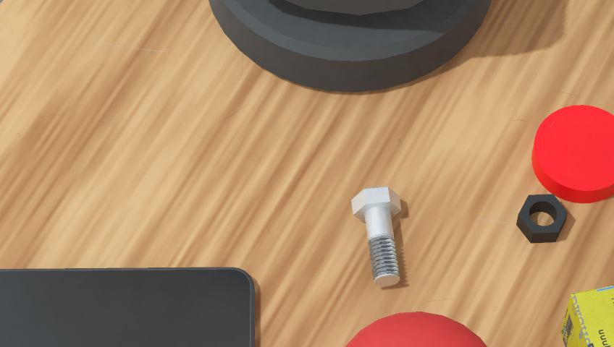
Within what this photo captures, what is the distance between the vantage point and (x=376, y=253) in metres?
0.823

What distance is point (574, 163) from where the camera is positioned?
84.5cm

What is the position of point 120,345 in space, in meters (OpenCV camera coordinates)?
(-0.080, 0.074, 0.808)

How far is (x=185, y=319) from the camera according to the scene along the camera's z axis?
81.4 cm

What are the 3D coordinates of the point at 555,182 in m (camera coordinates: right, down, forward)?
(0.111, 0.004, 0.841)

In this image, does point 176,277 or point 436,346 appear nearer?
point 436,346

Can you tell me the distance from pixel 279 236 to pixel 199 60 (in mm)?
101

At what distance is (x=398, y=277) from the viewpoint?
0.819 meters

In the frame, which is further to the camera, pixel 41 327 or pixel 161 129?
pixel 161 129

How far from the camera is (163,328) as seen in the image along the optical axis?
0.811m

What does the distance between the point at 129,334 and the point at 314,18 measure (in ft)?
0.550

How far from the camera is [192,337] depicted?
809mm

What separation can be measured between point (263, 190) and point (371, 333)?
12.2cm

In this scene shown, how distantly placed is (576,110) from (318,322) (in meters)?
0.155

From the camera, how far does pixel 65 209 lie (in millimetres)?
849

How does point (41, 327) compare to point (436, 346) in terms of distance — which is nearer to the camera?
point (436, 346)

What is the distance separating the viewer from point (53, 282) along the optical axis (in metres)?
0.822
